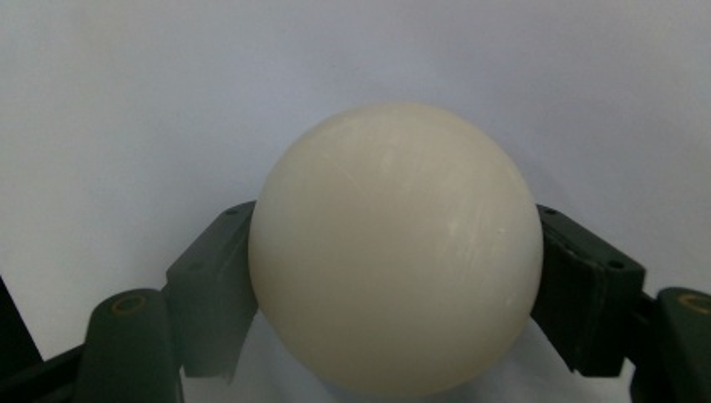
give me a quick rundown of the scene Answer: A smooth off-white ball sits between two dark gripper fingers in the middle of the view. Behind it is a plain, pale surface, with a dark patch at the lower left edge. Nothing else is around.
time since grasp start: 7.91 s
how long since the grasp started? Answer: 7.91 s
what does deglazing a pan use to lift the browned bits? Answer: A liquid, like wine or stock
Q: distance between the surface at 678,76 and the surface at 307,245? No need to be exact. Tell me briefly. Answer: Close to 13 centimeters.
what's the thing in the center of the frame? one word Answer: Ball
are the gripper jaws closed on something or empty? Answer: They're closed on a round, off-white object, with one jaw pressed against each side.
